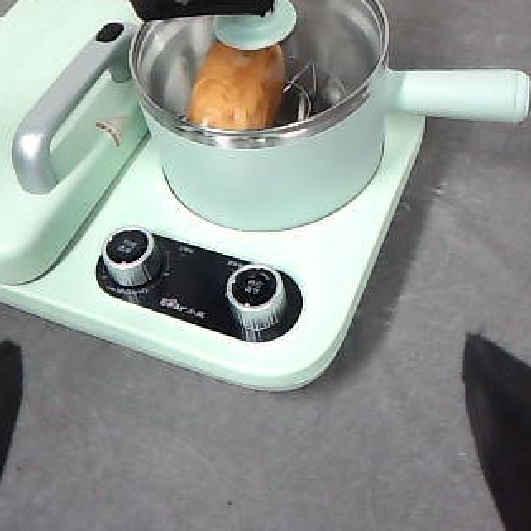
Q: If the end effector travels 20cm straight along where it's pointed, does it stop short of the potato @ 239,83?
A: yes
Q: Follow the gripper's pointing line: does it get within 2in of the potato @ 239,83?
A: yes
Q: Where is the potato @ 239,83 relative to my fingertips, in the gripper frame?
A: 0.2cm to the left, 3.2cm down, 32.9cm forward
